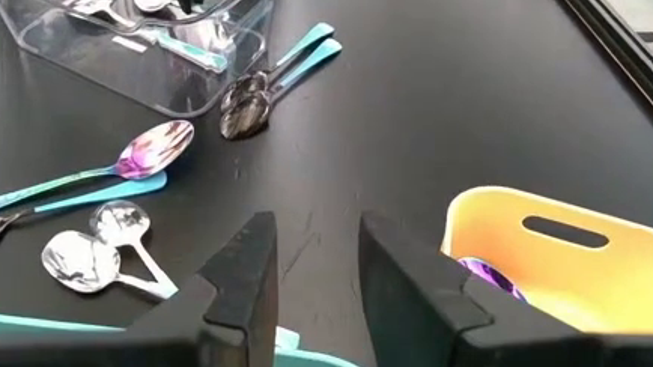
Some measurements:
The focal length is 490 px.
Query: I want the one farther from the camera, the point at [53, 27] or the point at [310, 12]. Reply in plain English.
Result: The point at [310, 12].
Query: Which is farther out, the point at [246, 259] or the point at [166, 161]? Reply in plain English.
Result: It's the point at [166, 161].
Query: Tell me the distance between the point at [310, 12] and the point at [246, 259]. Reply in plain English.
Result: Looks like 507 millimeters.
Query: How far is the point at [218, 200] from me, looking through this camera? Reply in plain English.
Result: It's 363 millimeters away.
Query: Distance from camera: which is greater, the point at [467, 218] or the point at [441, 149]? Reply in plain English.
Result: The point at [441, 149] is further away.
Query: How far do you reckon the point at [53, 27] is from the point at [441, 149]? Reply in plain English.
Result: approx 388 millimeters
